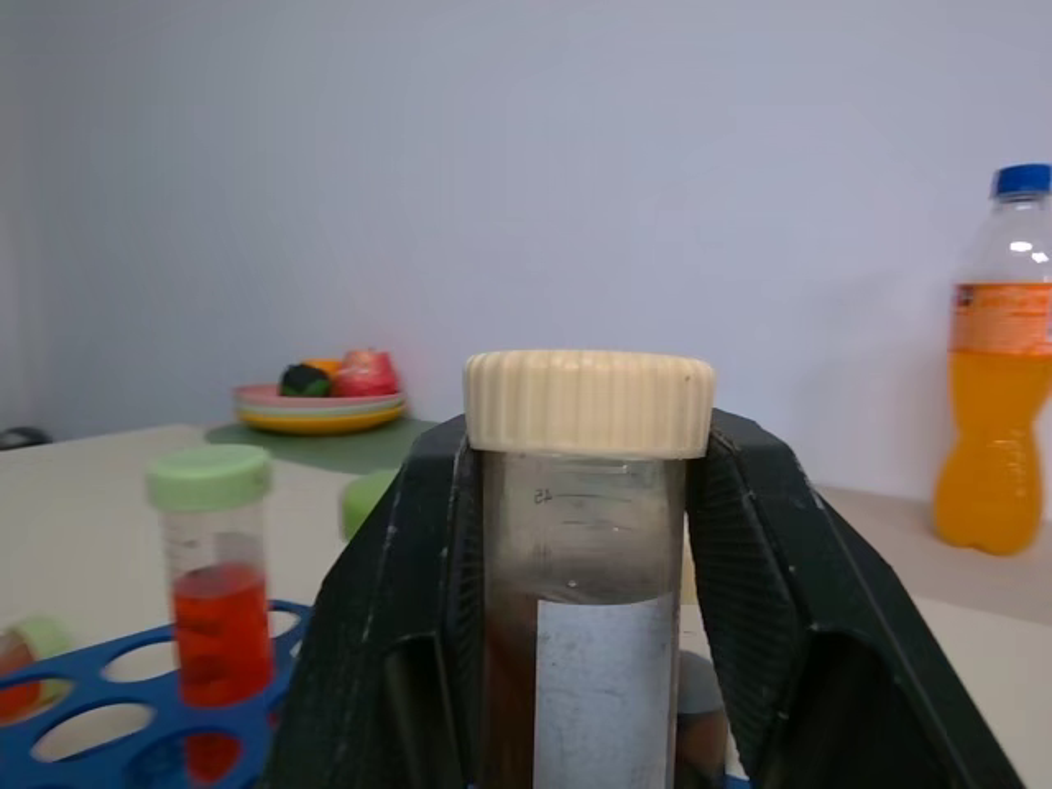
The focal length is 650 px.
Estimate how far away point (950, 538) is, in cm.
43.9
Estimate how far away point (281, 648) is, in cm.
21.9
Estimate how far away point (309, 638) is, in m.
0.060
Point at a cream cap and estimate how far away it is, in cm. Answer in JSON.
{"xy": [615, 403], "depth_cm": 7.4}
